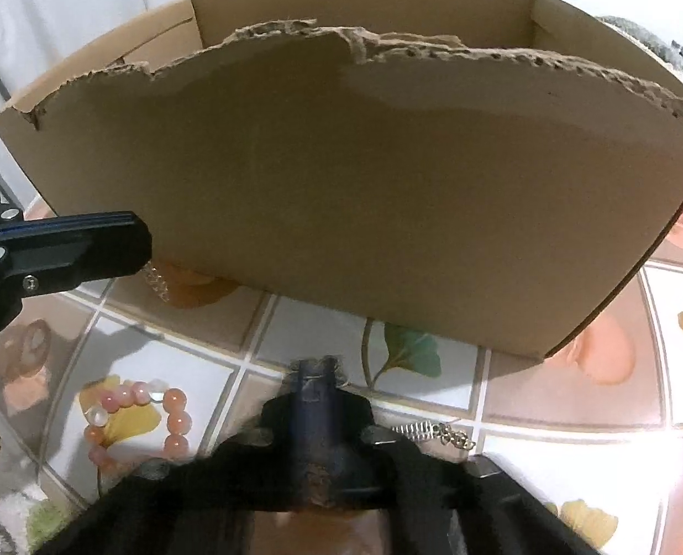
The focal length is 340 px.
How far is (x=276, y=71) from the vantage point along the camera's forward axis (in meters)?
0.060

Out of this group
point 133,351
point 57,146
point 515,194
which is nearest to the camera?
point 515,194

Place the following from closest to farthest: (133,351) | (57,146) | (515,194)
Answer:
(515,194) → (57,146) → (133,351)

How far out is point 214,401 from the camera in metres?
0.124

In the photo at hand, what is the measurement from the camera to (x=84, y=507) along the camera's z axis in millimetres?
93

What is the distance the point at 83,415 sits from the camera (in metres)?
0.118

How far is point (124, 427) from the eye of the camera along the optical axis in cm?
11.6

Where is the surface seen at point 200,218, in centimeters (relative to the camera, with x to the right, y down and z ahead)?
(-5.2, -2.2, 11.6)

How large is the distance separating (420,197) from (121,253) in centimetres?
8.5

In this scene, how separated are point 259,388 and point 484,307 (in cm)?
8.9

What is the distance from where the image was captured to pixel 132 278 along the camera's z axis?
0.164 metres

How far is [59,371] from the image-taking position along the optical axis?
13.1 centimetres

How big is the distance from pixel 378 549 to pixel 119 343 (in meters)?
0.148

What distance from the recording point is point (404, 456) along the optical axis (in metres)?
0.074

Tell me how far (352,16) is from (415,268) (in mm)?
231

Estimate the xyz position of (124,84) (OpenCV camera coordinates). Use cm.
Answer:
(-5.8, -5.4, 6.8)

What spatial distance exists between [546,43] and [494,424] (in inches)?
8.47

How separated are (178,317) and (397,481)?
0.125 m

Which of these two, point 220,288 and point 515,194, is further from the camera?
point 220,288

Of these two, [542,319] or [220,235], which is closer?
[542,319]

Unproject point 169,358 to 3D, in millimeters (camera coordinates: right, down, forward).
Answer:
(-76, 36, 135)

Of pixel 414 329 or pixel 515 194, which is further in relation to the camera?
pixel 414 329

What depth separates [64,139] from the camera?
94 mm
